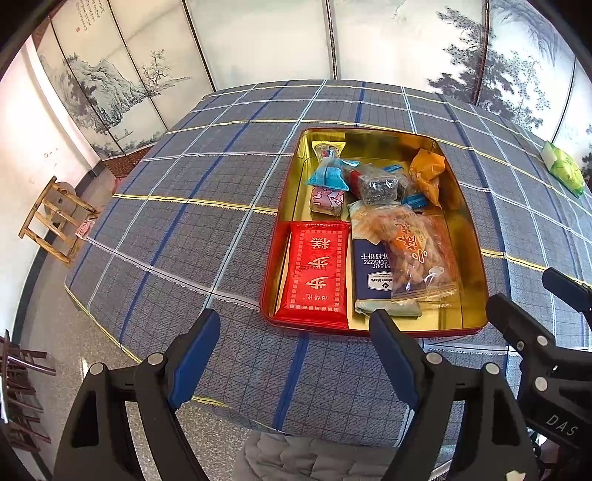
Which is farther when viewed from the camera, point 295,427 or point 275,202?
point 275,202

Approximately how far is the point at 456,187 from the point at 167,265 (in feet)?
1.094

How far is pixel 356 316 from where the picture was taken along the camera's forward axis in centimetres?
17.9

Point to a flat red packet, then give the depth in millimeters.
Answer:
(315, 274), 196 millimeters

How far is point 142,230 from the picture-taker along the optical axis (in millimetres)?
285

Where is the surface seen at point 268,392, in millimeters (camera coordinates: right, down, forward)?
(-22, 117, 162)

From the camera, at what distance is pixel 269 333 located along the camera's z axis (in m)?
0.189

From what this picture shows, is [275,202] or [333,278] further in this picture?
[275,202]

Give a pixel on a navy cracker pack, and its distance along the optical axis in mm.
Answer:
(370,266), 188 mm

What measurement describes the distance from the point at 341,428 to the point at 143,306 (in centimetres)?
24.1

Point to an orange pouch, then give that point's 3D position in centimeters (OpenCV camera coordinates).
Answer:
(427, 174), at (14.8, -8.6, 21.2)

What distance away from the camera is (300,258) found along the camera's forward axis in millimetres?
205

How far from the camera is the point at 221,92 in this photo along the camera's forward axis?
56.5 cm

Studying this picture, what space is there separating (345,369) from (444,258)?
0.403 feet

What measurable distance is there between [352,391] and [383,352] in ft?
0.309

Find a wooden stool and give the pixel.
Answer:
(56, 218)

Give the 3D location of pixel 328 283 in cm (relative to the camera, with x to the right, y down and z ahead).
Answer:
(2.9, 2.7, 18.9)

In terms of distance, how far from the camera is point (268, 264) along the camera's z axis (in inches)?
6.60

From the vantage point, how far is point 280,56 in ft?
1.879

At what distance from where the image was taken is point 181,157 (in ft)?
1.215

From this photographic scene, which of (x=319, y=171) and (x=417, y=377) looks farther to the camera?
(x=319, y=171)
